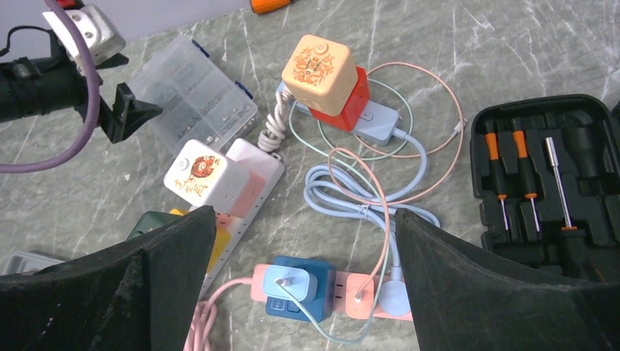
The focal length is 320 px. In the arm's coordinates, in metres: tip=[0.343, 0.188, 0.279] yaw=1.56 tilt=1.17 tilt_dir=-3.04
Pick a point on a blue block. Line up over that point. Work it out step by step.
Blue block: pixel (281, 307)
Spot straight below the gripper: (369, 247)
Offset right in the picture ≈ -0.080 m
Offset up in the picture ≈ -0.062 m
Picture right, in the arm's axes = (cos(yaw), sin(yaw)) = (cos(1.56), sin(1.56)) = (0.011, 1.000)
Picture up, in the arm's axes = (-sin(yaw), cos(yaw)) = (-1.000, 0.011)
Move = offset right * picture right + offset up * picture up = -0.080 * (0.011, 1.000) + (-0.062) * (-1.000, 0.011) = (0.061, -0.081) m
Target = tip + move = (0.343, 0.188) + (0.061, -0.081) = (0.404, 0.107) m
Distance to move = sqrt(0.061^2 + (-0.081)^2) = 0.101 m
Lined up already (within 0.02 m)? 0.101 >= 0.02, so no
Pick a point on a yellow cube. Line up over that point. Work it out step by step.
Yellow cube: pixel (319, 73)
Spot straight below the gripper: (369, 247)
Offset right in the picture ≈ -0.023 m
Offset up in the picture ≈ 0.156 m
Picture right, in the arm's axes = (cos(yaw), sin(yaw)) = (cos(1.56), sin(1.56)) = (0.011, 1.000)
Picture up, in the arm's axes = (-sin(yaw), cos(yaw)) = (-1.000, 0.011)
Move = offset right * picture right + offset up * picture up = -0.023 * (0.011, 1.000) + 0.156 * (-1.000, 0.011) = (-0.156, -0.021) m
Target = tip + move = (0.343, 0.188) + (-0.156, -0.021) = (0.187, 0.167) m
Distance to move = sqrt((-0.156)^2 + (-0.021)^2) = 0.157 m
Lined up already (within 0.02 m)? 0.157 >= 0.02, so no
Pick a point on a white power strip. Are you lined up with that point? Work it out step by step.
White power strip: pixel (244, 153)
Spot straight below the gripper: (369, 247)
Offset right in the picture ≈ -0.161 m
Offset up in the picture ≈ 0.128 m
Picture right, in the arm's axes = (cos(yaw), sin(yaw)) = (cos(1.56), sin(1.56)) = (0.011, 1.000)
Picture up, in the arm's axes = (-sin(yaw), cos(yaw)) = (-1.000, 0.011)
Move = offset right * picture right + offset up * picture up = -0.161 * (0.011, 1.000) + 0.128 * (-1.000, 0.011) = (-0.130, -0.160) m
Target = tip + move = (0.343, 0.188) + (-0.130, -0.160) = (0.213, 0.028) m
Distance to move = sqrt((-0.130)^2 + (-0.160)^2) = 0.206 m
Lined up (within 0.02 m)? 0.206 >= 0.02, so no
